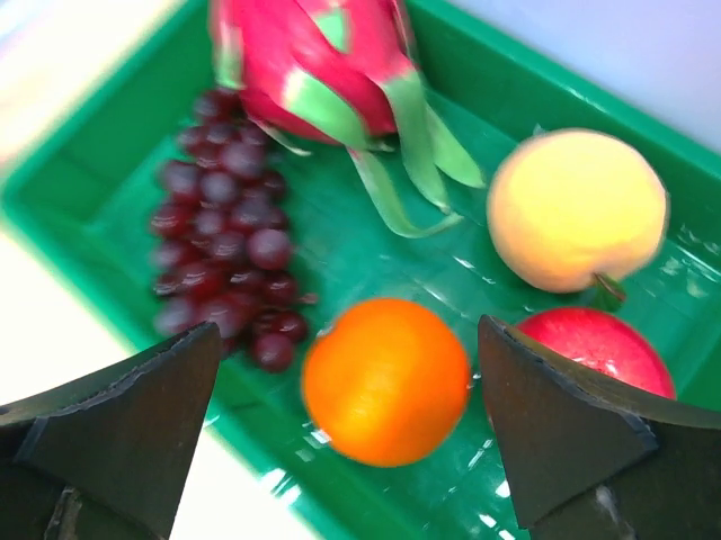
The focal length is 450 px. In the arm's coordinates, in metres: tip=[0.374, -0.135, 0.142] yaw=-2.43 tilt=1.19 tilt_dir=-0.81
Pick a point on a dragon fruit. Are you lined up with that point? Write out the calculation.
Dragon fruit: at (316, 69)
Going straight down, the gripper lands at: (368, 353)
Offset right in the image: about -0.017 m
Offset up in the image: about 0.128 m
Image right, in the arm's axes = (cos(yaw), sin(yaw)) = (cos(-2.43), sin(-2.43)) = (-0.757, -0.653)
Image up, in the arm's axes = (-sin(yaw), cos(yaw)) = (0.653, -0.757)
Move = offset right * image right + offset up * image up = -0.017 * (-0.757, -0.653) + 0.128 * (0.653, -0.757) = (0.096, -0.086) m
Goal = tip + move = (0.374, -0.135) + (0.096, -0.086) = (0.470, -0.221) m
Length of the move = sqrt(0.096^2 + (-0.086)^2) = 0.129 m
Lined up (within 0.02 m)? 0.129 >= 0.02, so no
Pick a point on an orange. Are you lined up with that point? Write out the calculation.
Orange: at (386, 380)
Going straight down, the gripper lands at: (368, 353)
Offset right in the image: about 0.009 m
Offset up in the image: about -0.013 m
Image right, in the arm's axes = (cos(yaw), sin(yaw)) = (cos(-2.43), sin(-2.43)) = (-0.757, -0.653)
Image up, in the arm's axes = (-sin(yaw), cos(yaw)) = (0.653, -0.757)
Move = offset right * image right + offset up * image up = 0.009 * (-0.757, -0.653) + (-0.013) * (0.653, -0.757) = (-0.015, 0.004) m
Goal = tip + move = (0.374, -0.135) + (-0.015, 0.004) = (0.359, -0.131) m
Length of the move = sqrt((-0.015)^2 + 0.004^2) = 0.016 m
Lined up (within 0.02 m)? 0.016 < 0.02, so yes
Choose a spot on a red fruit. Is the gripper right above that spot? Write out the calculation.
Red fruit: at (597, 351)
Going straight down, the gripper lands at: (368, 353)
Offset right in the image: about 0.094 m
Offset up in the image: about -0.004 m
Image right, in the arm's axes = (cos(yaw), sin(yaw)) = (cos(-2.43), sin(-2.43)) = (-0.757, -0.653)
Image up, in the arm's axes = (-sin(yaw), cos(yaw)) = (0.653, -0.757)
Move = offset right * image right + offset up * image up = 0.094 * (-0.757, -0.653) + (-0.004) * (0.653, -0.757) = (-0.074, -0.058) m
Goal = tip + move = (0.374, -0.135) + (-0.074, -0.058) = (0.300, -0.193) m
Length of the move = sqrt((-0.074)^2 + (-0.058)^2) = 0.094 m
Lined up (within 0.02 m)? 0.094 >= 0.02, so no
